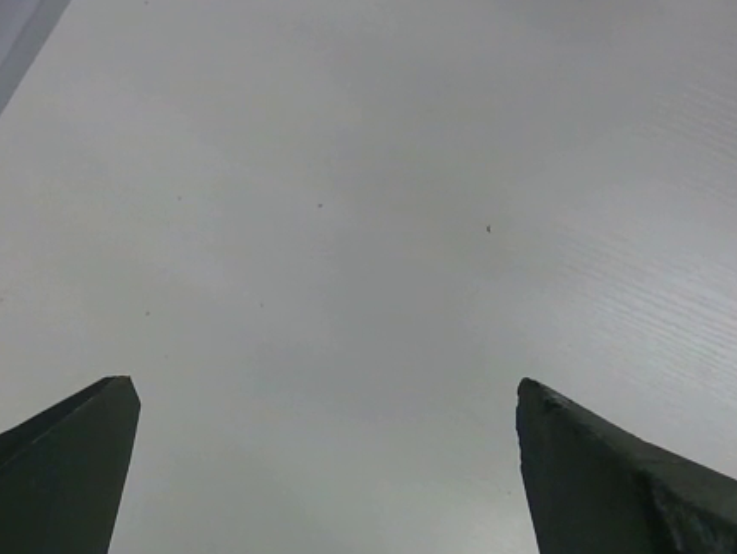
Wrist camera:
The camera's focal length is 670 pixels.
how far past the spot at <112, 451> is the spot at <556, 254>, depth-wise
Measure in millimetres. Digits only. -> 230
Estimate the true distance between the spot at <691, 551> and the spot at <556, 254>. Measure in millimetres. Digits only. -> 290
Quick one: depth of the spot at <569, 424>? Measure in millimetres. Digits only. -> 117
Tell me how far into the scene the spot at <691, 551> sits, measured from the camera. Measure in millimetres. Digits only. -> 78
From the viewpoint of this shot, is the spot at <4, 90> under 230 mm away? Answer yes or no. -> no
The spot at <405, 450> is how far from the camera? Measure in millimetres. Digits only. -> 344
